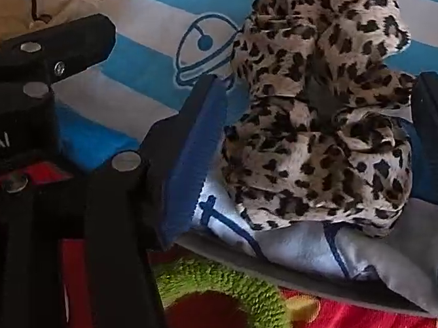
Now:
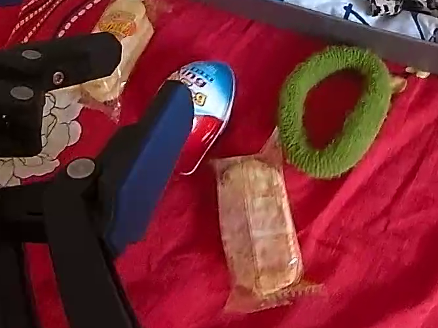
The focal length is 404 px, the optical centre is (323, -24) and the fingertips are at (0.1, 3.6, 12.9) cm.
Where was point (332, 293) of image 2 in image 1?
out of view
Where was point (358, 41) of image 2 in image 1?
[228, 263]
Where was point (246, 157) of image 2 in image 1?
out of view
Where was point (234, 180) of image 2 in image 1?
out of view
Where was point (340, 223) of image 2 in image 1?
out of view
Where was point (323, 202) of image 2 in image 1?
out of view
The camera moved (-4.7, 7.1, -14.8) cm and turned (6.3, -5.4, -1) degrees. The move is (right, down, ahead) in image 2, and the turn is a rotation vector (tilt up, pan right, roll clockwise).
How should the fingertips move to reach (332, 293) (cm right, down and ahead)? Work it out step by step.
Same point in image 1: out of view, so can't triangulate
Estimated depth ≈ 16.5 cm
Right of the camera ≈ 0.5 cm
Down from the camera ≈ 16.8 cm
Offset = (right, down, depth) - fingertips = (0.5, 16.8, 16.5) - (0.1, 3.6, 12.9) = (0.4, 13.2, 3.6) cm
If I closed now, would that point be between the fingertips? no
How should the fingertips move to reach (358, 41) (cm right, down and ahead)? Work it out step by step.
Same point in image 1: (228, 263)
Lens distortion: too large to triangulate
Estimated depth ≈ 25.5 cm
Right of the camera = (x - centre x) × depth / focal length = (358 - 323) × 25.5 / 404 = 2.2 cm
Down from the camera = (y - centre y) × depth / focal length = (41 - (-24)) × 25.5 / 404 = 4.1 cm
Offset = (right, down, depth) - fingertips = (2.2, 4.1, 25.5) - (0.1, 3.6, 12.9) = (2.1, 0.5, 12.6) cm
If I closed now, would that point be between the fingertips? no
